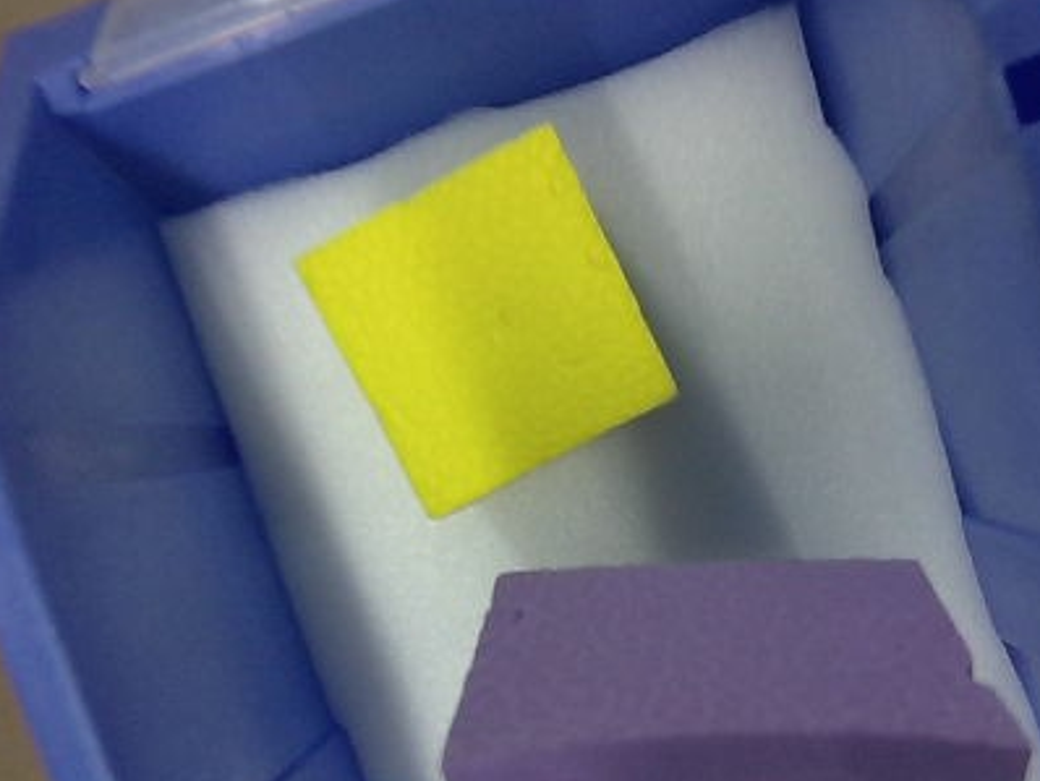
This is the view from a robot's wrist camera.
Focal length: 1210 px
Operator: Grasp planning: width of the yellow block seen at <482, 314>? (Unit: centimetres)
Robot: ~5.8 cm
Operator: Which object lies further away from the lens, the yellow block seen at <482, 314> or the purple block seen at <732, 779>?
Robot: the yellow block
